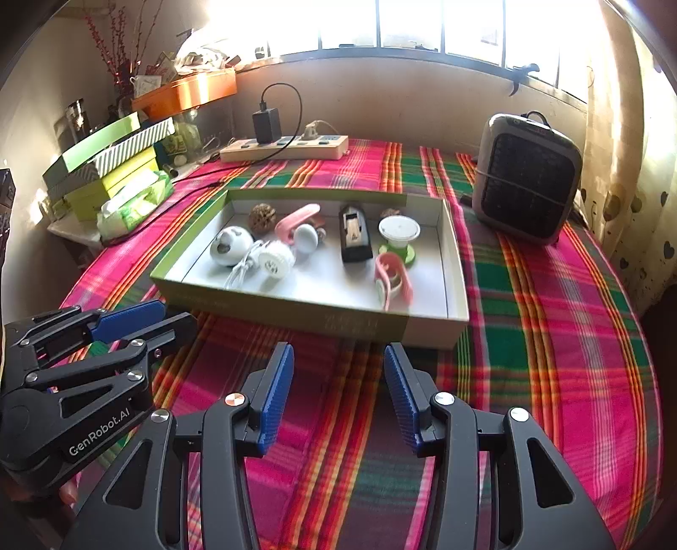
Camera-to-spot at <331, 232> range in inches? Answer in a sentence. The photo places the spot at <331, 232> at a depth of 10.1 inches.
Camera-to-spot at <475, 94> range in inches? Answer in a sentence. The photo places the spot at <475, 94> at a depth of 15.2 inches.
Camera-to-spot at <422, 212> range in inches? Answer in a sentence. The photo places the spot at <422, 212> at a depth of 9.7 inches.
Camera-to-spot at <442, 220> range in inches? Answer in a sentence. The photo places the spot at <442, 220> at a depth of 9.1 inches.
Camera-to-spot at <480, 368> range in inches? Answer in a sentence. The photo places the spot at <480, 368> at a depth of 6.0 inches.
